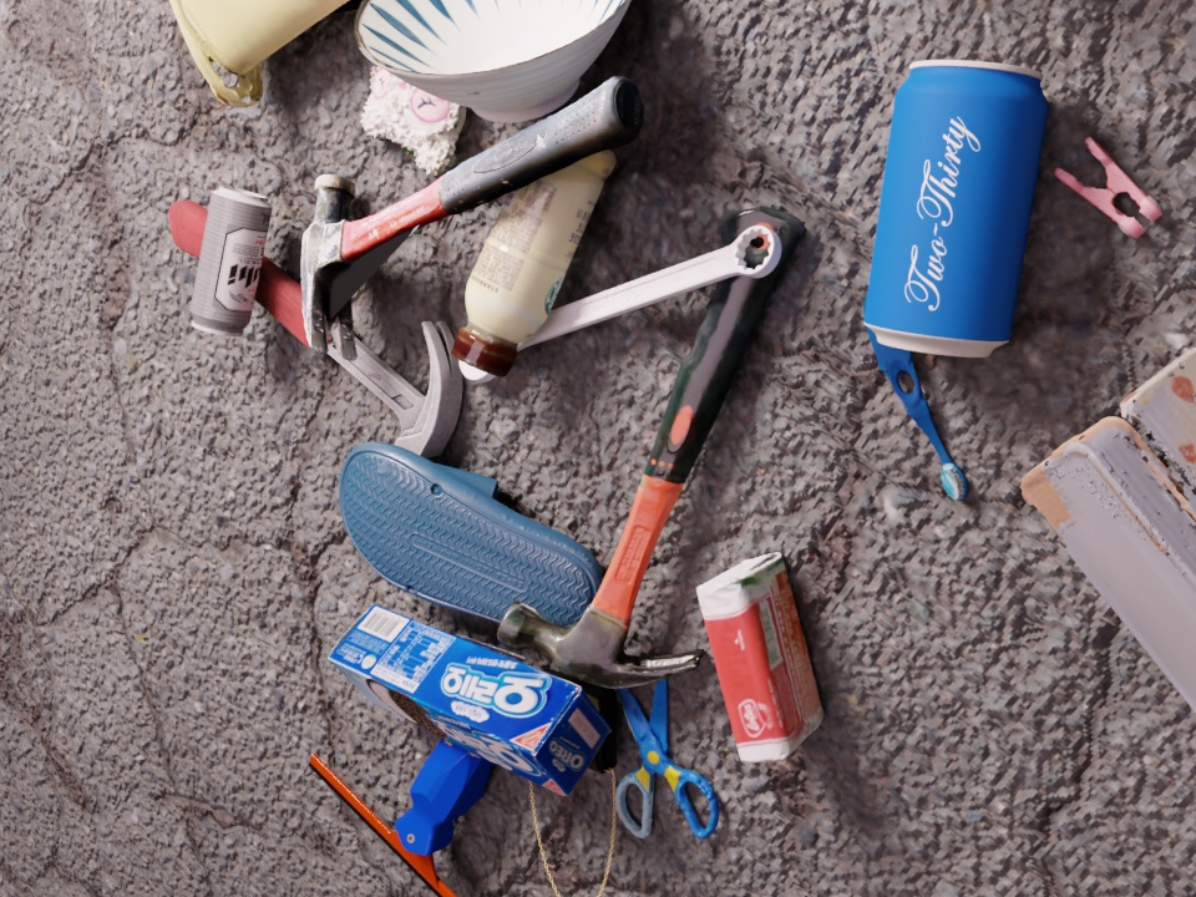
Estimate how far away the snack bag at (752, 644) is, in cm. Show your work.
Endpoints: (737, 563), (786, 756)
Real size ≈ 12.3 cm
Apparent size = sqrt((786 - 737)^2 + (756 - 563)^2) = 199 px
Focal length ≈ 1140 px
Depth = focal length * real size / apparent size = 1140 * 12.3 / 199 = 70.5 cm
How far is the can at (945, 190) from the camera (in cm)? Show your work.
Endpoints: (978, 61), (930, 354)
Real size ≈ 15.8 cm
Apparent size = sqrt((978 - 930)^2 + (354 - 61)^2) = 297 px
Depth = focal length * real size / apparent size = 1140 * 15.8 / 297 = 60.6 cm
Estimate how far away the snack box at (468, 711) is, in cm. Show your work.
Endpoints: (343, 635), (599, 751)
Real size ≈ 19.8 cm
Apparent size = sqrt((599 - 343)^2 + (751 - 635)^2) = 281 px
Depth = focal length * real size / apparent size = 1140 * 19.8 / 281 = 80.3 cm
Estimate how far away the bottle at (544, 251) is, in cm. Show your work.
Endpoints: (575, 162), (480, 382)
Real size ≈ 15.5 cm
Apparent size = sqrt((575 - 480)^2 + (382 - 162)^2) = 240 px
Depth = focal length * real size / apparent size = 1140 * 15.5 / 240 = 73.6 cm
